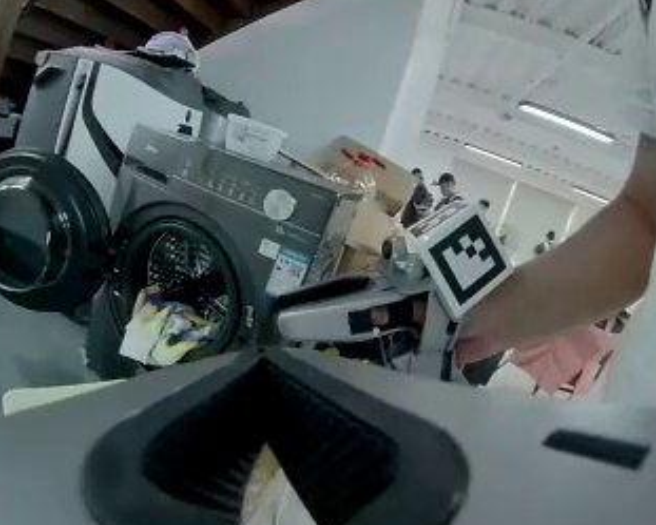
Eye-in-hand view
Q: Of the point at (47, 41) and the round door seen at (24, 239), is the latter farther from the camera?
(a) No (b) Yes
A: (a)
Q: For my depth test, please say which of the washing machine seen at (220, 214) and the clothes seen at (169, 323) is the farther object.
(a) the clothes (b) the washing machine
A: (a)
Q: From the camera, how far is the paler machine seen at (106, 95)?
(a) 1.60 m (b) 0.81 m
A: (b)
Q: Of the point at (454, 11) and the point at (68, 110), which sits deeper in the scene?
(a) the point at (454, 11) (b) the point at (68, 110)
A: (a)
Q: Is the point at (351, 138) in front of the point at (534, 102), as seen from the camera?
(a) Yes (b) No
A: (a)
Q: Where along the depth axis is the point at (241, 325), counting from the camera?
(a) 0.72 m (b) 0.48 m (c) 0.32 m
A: (a)
